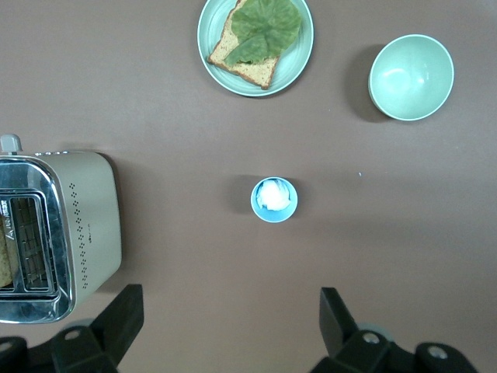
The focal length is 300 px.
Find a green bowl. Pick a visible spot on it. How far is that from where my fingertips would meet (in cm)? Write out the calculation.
Where the fingertips would meet: pixel (232, 303), depth ≈ 16.4 cm
Green bowl: pixel (411, 75), depth ≈ 52.2 cm
Forward = object depth − fingertip depth = 52.2 − 16.4 = 35.8 cm
Right of the fingertips ≈ 29.2 cm
Down from the fingertips ≈ -26.2 cm
Total distance = √(forward² + right² + down²) = √(35.8² + 29.2² + (-26.2)²) = 53.1 cm
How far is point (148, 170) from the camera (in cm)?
57.8
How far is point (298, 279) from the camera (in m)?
0.605
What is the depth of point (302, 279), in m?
0.605
